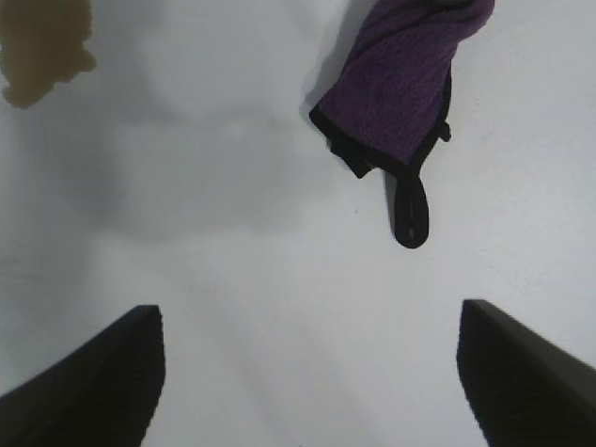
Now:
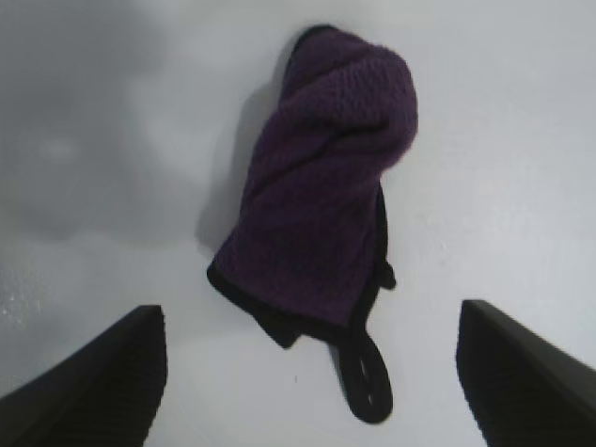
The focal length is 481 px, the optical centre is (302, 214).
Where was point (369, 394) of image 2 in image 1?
[411, 228]
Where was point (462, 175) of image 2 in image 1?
[511, 70]
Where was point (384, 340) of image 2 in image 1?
[429, 191]
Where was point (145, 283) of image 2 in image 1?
[255, 122]
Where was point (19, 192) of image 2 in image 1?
[172, 37]
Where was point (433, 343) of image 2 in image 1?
[465, 198]
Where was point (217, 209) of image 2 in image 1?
[320, 72]
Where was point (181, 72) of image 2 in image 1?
out of view
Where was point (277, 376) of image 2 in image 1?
[342, 209]
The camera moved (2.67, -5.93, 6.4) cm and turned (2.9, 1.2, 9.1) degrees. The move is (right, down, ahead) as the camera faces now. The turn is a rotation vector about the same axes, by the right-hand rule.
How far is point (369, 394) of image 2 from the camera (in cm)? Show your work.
Same point in image 1: (411, 228)
Lens distortion: small
With the camera's turn undone = (411, 228) rotated by (-2.9, -1.2, -9.1) degrees = (403, 236)
Parallax in y = 236 - 394 = -158 px
Pixels from centre = 236 - 214 = 22 px
Depth = (focal length * move down - pixels from centre * move ahead) / parallax = (481 * (-5.93) - 22 * 6.4) / (-158) = (-2852.33 - 140.8) / (-158) = -2993.13 / (-158) = 18.9 cm
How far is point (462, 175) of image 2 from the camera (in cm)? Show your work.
Same point in image 1: (511, 70)
Lens distortion: small
With the camera's turn undone = (511, 70) rotated by (-2.9, -1.2, -9.1) degrees = (473, 68)
Parallax in y = 68 - 175 = -107 px
Pixels from centre = 68 - 214 = -146 px
Depth = (focal length * move down - pixels from centre * move ahead) / parallax = (481 * (-5.93) - (-146) * 6.4) / (-107) = (-2852.33 - (-934.4)) / (-107) = -1917.93 / (-107) = 17.9 cm
